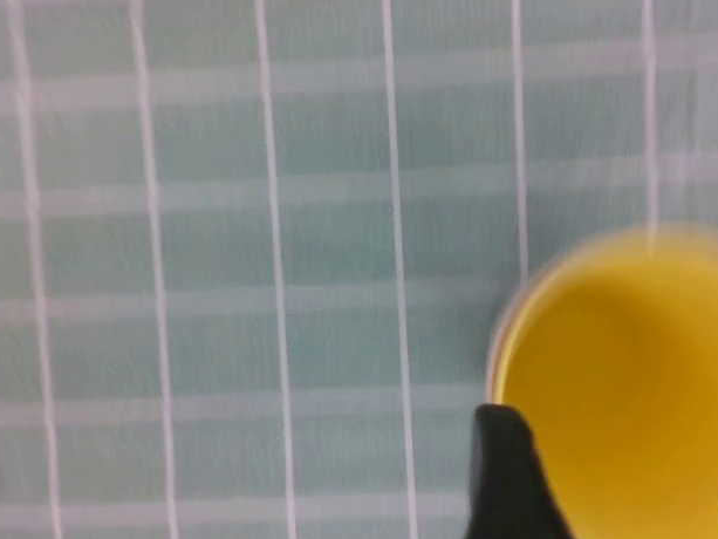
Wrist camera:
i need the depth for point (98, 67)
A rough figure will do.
13in
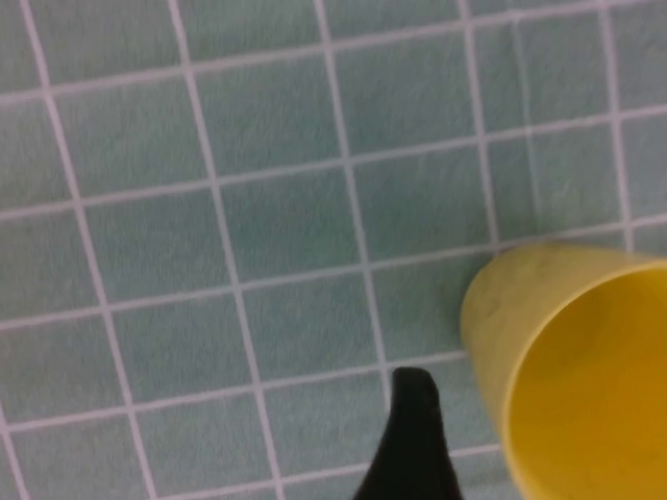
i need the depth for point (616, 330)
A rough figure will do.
9in
